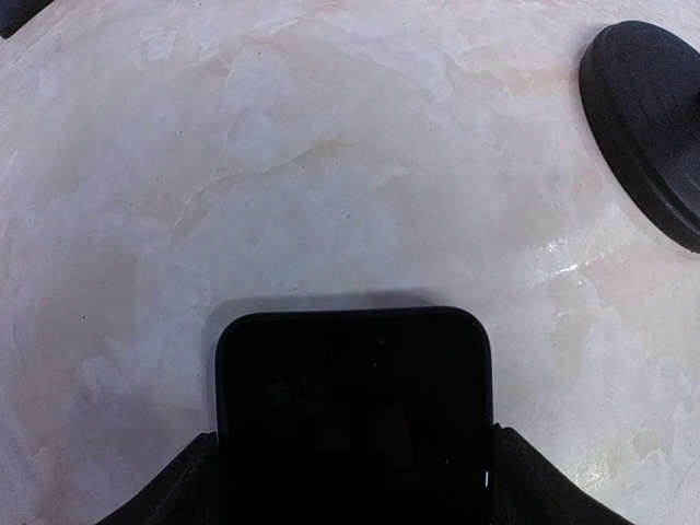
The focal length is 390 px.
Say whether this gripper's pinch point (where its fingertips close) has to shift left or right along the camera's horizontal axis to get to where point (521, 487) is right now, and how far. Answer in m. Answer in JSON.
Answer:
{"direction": "right", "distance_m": 0.037}

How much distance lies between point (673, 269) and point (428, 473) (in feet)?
0.373

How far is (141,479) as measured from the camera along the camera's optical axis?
0.094 meters

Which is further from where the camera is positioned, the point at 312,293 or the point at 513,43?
the point at 513,43

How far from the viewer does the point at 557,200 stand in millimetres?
114

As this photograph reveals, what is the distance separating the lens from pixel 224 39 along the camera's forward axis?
0.427 feet

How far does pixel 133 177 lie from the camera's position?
116 mm

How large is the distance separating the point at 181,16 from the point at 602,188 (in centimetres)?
18.4

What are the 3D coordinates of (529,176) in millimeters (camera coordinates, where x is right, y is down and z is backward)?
(59, -28, -116)

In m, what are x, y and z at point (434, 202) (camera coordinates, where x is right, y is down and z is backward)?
(0.025, -0.018, -0.113)

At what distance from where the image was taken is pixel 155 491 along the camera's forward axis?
6.3 centimetres

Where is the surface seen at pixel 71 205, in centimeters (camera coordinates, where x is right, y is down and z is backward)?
(-10.2, -2.1, -11.5)

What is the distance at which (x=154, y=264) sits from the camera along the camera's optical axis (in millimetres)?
109

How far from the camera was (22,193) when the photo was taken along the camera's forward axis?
0.116 m

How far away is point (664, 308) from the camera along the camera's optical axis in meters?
0.105

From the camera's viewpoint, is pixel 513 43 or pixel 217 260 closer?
pixel 217 260

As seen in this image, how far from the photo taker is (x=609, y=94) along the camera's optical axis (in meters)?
0.109

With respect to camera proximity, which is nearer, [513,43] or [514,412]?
[514,412]

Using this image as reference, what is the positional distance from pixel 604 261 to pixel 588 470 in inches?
2.69

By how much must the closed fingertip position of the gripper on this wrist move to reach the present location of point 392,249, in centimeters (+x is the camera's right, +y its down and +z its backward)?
(1.0, -5.4, -1.6)

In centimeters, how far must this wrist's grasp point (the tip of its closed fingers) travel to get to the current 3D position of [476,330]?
4.5

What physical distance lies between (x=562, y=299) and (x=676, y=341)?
0.055m

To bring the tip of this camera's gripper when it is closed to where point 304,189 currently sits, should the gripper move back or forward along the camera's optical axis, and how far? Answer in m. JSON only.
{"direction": "forward", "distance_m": 0.020}

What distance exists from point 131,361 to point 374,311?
75 millimetres

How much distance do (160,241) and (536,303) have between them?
0.383 ft
